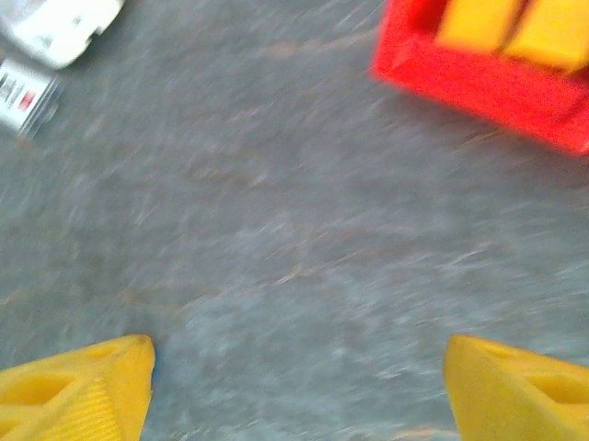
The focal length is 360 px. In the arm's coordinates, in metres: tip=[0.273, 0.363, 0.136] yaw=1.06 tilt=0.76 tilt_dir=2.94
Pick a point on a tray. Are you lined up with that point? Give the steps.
Tray: at (479, 83)
Spot straight below the gripper: (357, 332)
Error right in the picture ~ 0.072 m
Error up in the picture ~ 0.124 m
Picture right, in the arm's axes = (cos(yaw), sin(yaw)) = (cos(1.06), sin(1.06)) = (0.489, 0.872)
Picture up, in the arm's axes = (-sin(yaw), cos(yaw)) = (-0.872, 0.489)
Move = error right * picture right + error up * picture up = 0.072 * (0.489, 0.872) + 0.124 * (-0.872, 0.489) = (-0.073, 0.123) m
Target = tip + move = (0.273, 0.363) + (-0.073, 0.123) = (0.200, 0.486) m
Distance to move = sqrt((-0.073)**2 + 0.123**2) = 0.143 m
Lined up (within 0.02 m)? 0.143 >= 0.02, so no
